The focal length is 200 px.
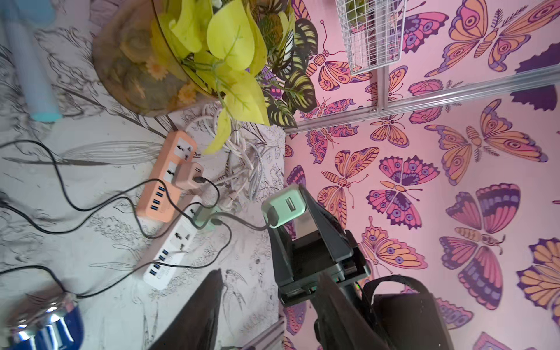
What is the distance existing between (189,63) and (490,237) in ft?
2.685

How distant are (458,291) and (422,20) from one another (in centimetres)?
66.9

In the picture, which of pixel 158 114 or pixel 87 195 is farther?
pixel 158 114

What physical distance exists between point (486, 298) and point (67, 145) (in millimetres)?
938

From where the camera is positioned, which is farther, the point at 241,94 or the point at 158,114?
the point at 158,114

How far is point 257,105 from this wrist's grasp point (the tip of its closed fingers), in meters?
0.164

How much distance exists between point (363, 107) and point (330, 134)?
15.6cm

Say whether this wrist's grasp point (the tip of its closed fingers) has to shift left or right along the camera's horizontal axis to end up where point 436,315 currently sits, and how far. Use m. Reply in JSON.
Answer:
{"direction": "right", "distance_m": 0.157}

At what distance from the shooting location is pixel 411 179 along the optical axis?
66.3 cm

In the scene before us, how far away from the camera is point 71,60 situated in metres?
0.270

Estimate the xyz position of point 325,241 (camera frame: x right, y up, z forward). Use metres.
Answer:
(0.055, -0.065, 0.196)

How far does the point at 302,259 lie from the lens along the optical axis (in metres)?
0.227

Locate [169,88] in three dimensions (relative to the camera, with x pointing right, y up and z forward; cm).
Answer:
(-13.9, 10.7, 27.0)

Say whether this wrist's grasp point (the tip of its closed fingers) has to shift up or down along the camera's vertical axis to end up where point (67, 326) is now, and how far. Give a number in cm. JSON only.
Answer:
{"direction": "down", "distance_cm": 11.5}

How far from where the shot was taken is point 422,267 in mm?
591

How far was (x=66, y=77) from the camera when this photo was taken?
0.263m

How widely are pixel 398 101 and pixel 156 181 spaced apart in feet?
2.626

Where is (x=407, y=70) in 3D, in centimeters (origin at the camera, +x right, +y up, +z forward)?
(41.5, 28.9, 59.6)

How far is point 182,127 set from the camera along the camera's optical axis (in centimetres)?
41.8

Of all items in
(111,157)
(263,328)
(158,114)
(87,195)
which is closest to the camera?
(87,195)

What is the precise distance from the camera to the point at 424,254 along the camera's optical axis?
1.955ft

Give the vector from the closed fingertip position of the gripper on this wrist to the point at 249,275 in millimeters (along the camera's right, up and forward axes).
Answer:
(-64, -238, 487)

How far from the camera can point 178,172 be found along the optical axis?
0.359 m

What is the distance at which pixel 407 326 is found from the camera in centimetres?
19.3

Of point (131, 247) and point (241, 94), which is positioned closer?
point (241, 94)

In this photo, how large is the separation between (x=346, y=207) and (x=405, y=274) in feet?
0.841

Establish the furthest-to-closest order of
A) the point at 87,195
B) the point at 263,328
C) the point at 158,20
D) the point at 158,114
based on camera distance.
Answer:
the point at 263,328
the point at 158,114
the point at 87,195
the point at 158,20
